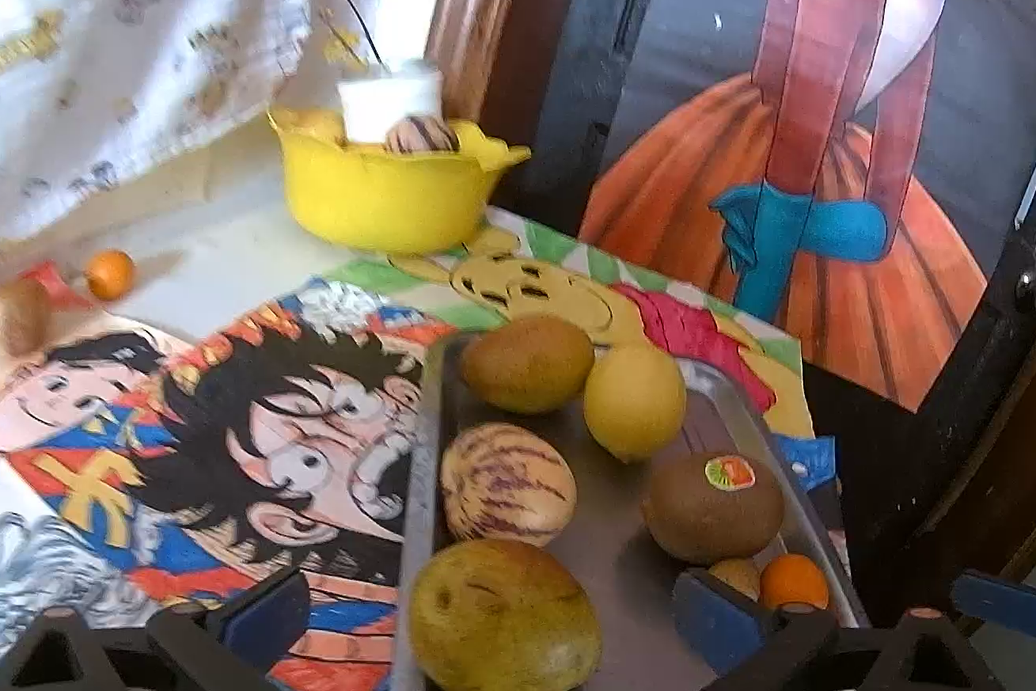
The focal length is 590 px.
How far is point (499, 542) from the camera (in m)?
0.17
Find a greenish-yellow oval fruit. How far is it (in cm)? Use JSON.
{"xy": [503, 624], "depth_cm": 15.2}
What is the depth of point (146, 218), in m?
0.38
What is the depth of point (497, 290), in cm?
46.6
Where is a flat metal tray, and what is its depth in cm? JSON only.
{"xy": [612, 562], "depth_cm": 25.0}
